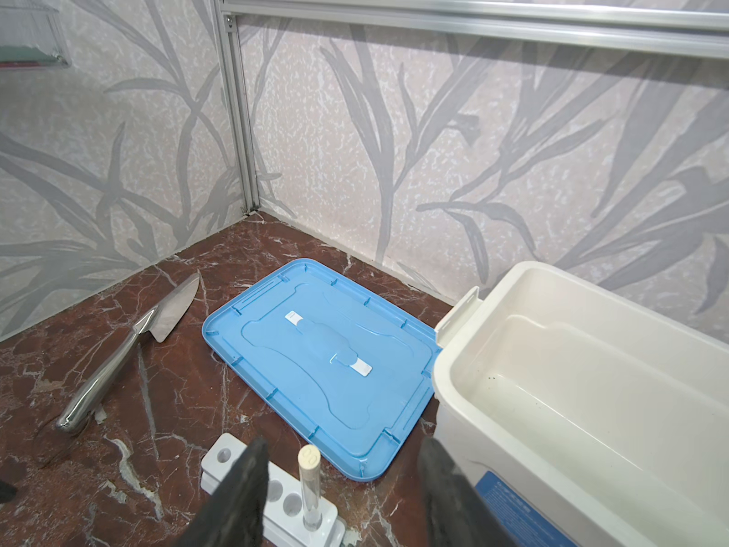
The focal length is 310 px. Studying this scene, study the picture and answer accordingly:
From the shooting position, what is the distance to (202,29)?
0.575m

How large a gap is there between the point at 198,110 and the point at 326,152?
0.937ft

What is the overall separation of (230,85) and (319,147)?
0.785 ft

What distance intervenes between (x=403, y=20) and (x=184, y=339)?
1.730 feet

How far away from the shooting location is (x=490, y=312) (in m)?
0.314

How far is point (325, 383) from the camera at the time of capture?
42.5cm

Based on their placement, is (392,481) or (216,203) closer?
(392,481)

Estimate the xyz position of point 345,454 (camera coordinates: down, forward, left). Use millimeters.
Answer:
(200, 362, 24)

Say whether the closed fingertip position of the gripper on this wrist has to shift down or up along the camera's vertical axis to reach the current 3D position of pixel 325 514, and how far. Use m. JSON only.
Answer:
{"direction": "down", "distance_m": 0.156}

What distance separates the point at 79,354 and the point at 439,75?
2.129 ft

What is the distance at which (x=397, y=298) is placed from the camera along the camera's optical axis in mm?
573

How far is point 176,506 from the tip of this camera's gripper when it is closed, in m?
0.336

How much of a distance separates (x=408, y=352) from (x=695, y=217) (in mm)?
369

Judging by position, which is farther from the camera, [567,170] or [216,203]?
[216,203]

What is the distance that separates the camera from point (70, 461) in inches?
12.70

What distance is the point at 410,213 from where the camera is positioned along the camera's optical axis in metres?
0.585

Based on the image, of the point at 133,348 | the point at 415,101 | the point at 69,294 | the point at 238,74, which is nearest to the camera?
the point at 133,348

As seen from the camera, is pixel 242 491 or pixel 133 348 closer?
pixel 242 491

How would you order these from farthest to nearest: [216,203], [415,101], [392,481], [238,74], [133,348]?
1. [216,203]
2. [238,74]
3. [415,101]
4. [133,348]
5. [392,481]

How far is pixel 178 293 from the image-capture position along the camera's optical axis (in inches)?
20.21

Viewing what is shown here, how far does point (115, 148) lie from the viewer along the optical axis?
0.525 metres

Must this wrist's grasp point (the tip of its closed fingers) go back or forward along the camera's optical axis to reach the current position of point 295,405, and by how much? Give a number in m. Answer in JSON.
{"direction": "forward", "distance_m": 0.302}

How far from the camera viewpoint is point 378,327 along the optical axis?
508mm

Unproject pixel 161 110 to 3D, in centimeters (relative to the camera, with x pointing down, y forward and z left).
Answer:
(-29.4, 56.5, 39.2)

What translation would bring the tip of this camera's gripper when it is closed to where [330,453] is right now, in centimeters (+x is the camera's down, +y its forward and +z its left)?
(14.8, 26.6, 3.3)

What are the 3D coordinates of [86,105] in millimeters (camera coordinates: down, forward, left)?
(-259, 472, 457)

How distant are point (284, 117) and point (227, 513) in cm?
69.6
